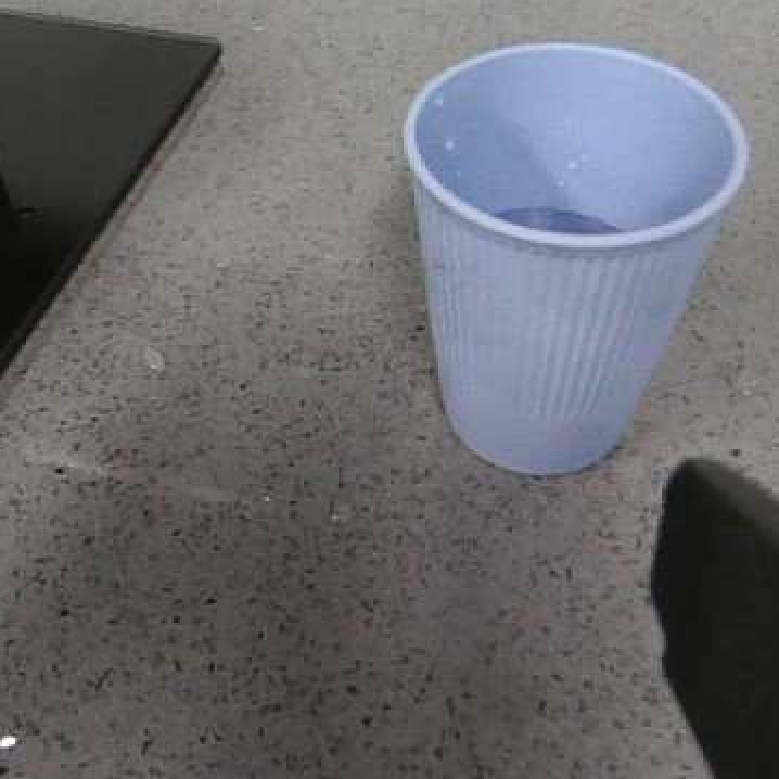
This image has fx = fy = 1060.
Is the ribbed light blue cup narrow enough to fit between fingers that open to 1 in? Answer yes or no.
no
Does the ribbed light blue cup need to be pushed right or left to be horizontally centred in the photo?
left
